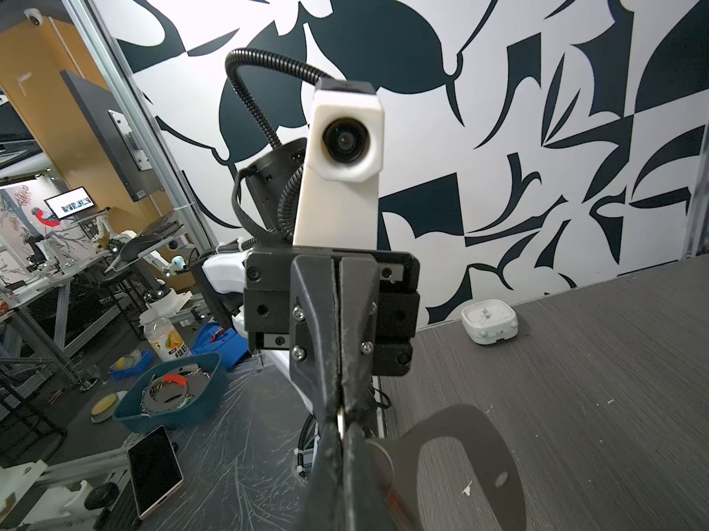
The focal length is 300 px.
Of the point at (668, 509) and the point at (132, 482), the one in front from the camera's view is the point at (668, 509).
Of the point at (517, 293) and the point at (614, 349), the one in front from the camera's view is the point at (614, 349).
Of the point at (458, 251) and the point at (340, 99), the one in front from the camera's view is the point at (340, 99).
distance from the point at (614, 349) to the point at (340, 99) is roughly 618 millimeters
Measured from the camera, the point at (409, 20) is 508 millimeters away.
